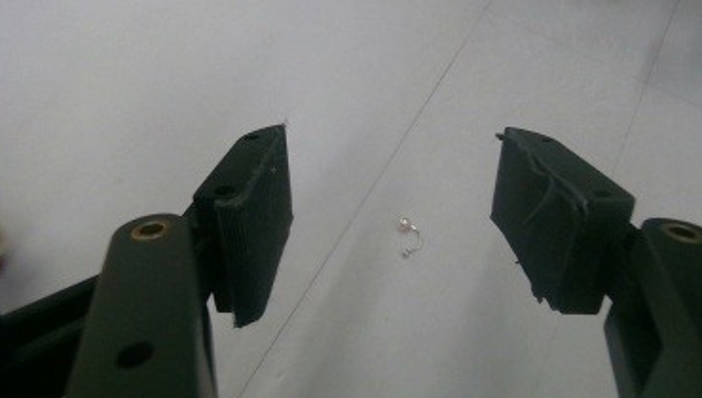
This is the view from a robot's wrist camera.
Is the camera more than 9.8 centimetres away from the tiny pearl earring at pixel (406, 235)? (Y/N)

Y

Let me know the depth of the white table at pixel (154, 63). Spell it out.

Twenty centimetres

What's the length of the vector from the tiny pearl earring at pixel (406, 235) to the point at (350, 61)? Spell it out.

Nine centimetres

Can you see whether the point at (397, 336) or the point at (251, 25) is farther from the camera?

The point at (251, 25)

